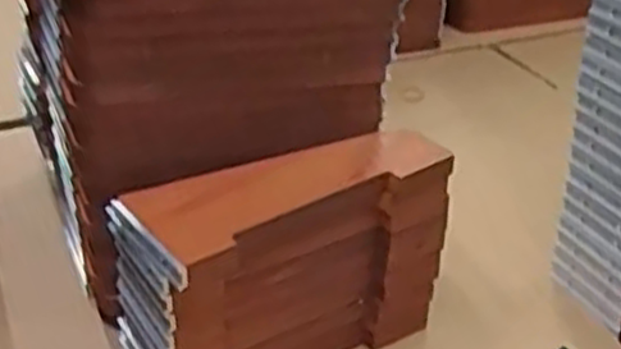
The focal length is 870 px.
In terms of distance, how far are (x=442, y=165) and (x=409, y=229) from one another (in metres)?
0.051

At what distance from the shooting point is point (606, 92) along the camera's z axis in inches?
23.89

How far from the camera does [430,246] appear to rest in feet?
1.990

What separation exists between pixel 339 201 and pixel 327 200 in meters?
0.011

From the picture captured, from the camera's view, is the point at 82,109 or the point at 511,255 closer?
the point at 82,109

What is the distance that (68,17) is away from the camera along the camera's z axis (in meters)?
0.530

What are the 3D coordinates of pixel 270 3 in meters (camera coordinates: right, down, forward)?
(-0.024, -0.107, 0.545)

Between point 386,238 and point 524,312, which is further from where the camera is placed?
point 524,312

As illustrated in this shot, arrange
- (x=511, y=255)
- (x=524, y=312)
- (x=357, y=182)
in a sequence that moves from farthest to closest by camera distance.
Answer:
(x=511, y=255), (x=524, y=312), (x=357, y=182)

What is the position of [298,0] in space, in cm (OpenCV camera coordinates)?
(-0.7, -10.9, 54.8)

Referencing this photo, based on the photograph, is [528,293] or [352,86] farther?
[528,293]

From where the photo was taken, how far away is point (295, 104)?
588mm

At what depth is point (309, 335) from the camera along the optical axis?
1.964 feet

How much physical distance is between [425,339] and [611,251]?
15.3 cm

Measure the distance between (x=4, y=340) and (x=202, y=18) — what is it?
11.28 inches

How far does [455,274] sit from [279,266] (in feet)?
0.722

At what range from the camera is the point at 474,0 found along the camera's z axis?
1169 mm

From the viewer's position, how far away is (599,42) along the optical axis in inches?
23.44

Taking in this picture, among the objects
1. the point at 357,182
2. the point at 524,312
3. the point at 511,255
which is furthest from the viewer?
the point at 511,255

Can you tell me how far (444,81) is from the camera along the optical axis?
3.461 feet

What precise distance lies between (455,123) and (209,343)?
498 millimetres

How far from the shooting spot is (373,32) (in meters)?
0.571

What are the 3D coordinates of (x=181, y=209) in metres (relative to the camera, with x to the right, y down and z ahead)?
(-0.075, 0.020, 0.517)
